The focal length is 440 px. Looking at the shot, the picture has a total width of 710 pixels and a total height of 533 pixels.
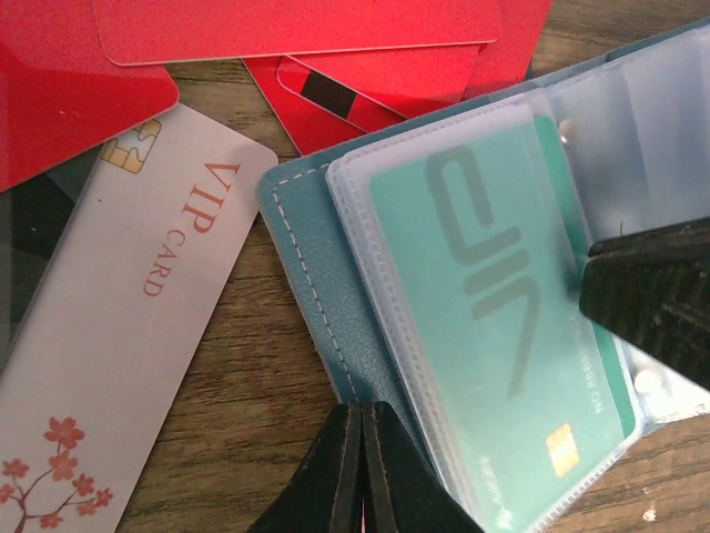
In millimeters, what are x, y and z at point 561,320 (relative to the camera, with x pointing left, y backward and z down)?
(-47, -101, 12)

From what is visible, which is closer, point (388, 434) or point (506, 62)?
point (388, 434)

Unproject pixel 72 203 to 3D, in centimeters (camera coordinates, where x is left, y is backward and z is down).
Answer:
(5.3, -7.9, -1.2)

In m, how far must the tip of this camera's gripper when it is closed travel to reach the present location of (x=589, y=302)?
0.059

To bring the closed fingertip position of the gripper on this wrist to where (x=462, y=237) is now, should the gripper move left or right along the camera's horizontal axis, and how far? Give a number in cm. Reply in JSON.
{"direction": "right", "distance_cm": 2.1}

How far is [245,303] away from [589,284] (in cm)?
7.6

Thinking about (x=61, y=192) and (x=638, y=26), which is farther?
(x=638, y=26)

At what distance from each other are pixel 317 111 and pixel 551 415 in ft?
0.285

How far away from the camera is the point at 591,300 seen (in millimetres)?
98

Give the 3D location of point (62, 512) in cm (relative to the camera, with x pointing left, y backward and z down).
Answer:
(5.5, -8.0, 4.5)

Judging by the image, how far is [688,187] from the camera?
4.60 inches

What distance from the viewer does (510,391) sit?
0.097 metres

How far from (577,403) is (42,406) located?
0.113m

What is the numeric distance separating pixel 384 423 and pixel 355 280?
0.028 metres

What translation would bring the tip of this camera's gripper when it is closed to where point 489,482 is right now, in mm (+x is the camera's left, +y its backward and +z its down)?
(-28, -1, 12)

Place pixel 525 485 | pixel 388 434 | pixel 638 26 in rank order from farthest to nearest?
1. pixel 638 26
2. pixel 525 485
3. pixel 388 434

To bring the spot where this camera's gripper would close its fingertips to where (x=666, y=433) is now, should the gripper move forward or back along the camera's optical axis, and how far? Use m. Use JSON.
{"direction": "forward", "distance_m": 0.035}

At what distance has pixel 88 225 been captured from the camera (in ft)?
0.263

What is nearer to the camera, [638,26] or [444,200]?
[444,200]

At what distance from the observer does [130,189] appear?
82 millimetres

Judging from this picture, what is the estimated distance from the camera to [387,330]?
88mm

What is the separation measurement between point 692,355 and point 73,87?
129mm

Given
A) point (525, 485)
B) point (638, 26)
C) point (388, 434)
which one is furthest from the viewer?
point (638, 26)

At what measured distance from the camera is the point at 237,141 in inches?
3.48

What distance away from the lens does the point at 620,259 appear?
91 millimetres

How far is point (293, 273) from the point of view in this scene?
8.6 centimetres

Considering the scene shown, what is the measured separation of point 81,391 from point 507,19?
0.125 metres
